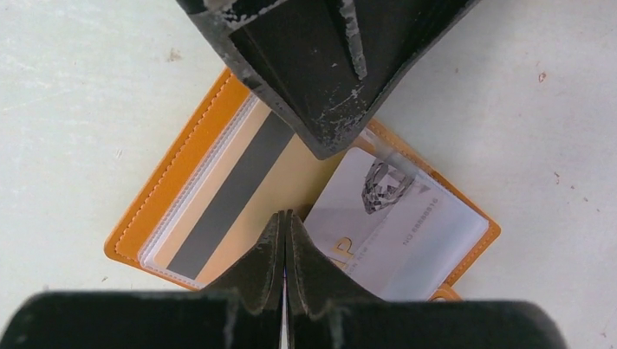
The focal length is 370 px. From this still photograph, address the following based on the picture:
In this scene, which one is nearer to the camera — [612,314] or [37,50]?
[37,50]

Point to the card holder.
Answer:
(173, 178)

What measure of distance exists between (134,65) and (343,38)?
0.259 feet

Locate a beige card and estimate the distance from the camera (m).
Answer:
(307,178), 0.151 m

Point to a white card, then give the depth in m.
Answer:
(429,239), 0.174 m

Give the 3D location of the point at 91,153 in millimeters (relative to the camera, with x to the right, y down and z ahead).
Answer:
(-79, -7, 130)

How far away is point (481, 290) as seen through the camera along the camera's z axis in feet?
0.716

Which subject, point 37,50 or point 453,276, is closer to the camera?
point 37,50

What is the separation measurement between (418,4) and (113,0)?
0.094 metres

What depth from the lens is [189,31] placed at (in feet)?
0.415

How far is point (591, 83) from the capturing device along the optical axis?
0.187 meters

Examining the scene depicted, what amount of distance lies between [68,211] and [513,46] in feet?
0.640

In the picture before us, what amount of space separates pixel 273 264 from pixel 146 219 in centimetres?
7.4

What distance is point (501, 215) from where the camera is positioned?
201 mm

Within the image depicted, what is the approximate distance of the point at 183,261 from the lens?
0.488 feet

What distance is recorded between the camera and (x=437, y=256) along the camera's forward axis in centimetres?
17.9

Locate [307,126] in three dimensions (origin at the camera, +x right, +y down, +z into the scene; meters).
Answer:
(-0.001, -0.014, 0.111)

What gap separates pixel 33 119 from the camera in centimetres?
12.1

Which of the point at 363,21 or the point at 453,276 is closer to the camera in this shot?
the point at 363,21

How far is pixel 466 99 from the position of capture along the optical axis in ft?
0.556
